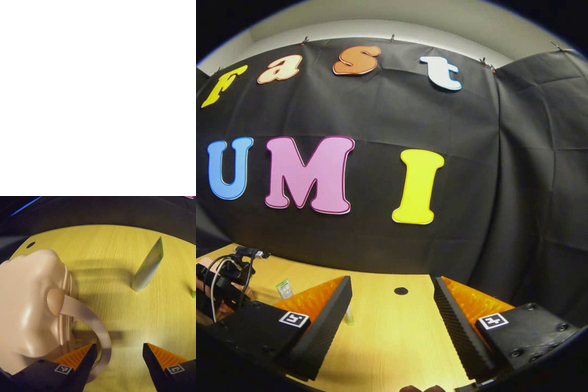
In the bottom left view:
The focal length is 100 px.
How much distance separates the camera from point (98, 346), in metres? Use a full sentence. Answer: The camera sees point (98, 346) at a depth of 0.184 m.
Which is nearer to us in this shot, point (144, 364) or point (193, 299)? Use a full sentence. Answer: When point (144, 364) and point (193, 299) are compared by distance to the camera, the closer is point (144, 364).
Which one's further back, point (61, 365) or point (90, 360)? Use a full sentence. Answer: Given point (61, 365) and point (90, 360), the farther one from the lens is point (90, 360).
